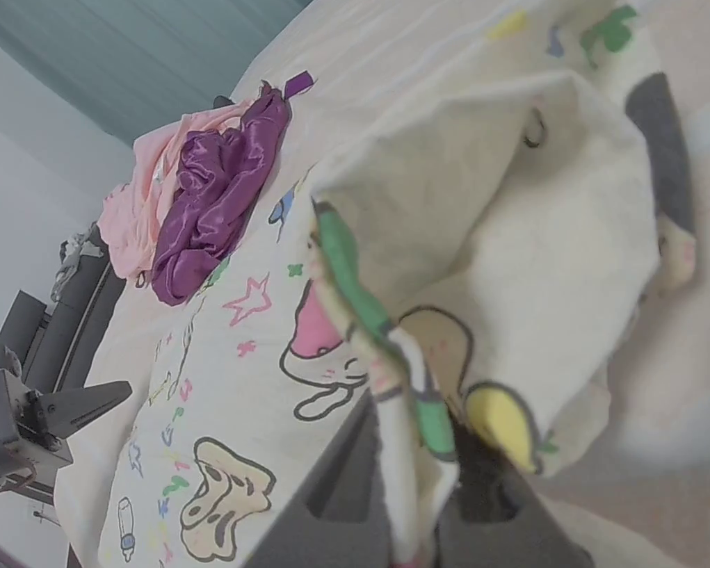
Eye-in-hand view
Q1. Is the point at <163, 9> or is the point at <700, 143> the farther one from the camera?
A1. The point at <163, 9> is more distant.

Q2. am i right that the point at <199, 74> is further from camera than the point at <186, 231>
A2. Yes.

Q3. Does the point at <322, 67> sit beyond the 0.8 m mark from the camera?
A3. No.

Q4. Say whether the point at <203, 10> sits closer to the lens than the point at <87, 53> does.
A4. Yes.

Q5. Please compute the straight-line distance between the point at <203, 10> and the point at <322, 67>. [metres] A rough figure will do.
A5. It comes to 1.5 m.

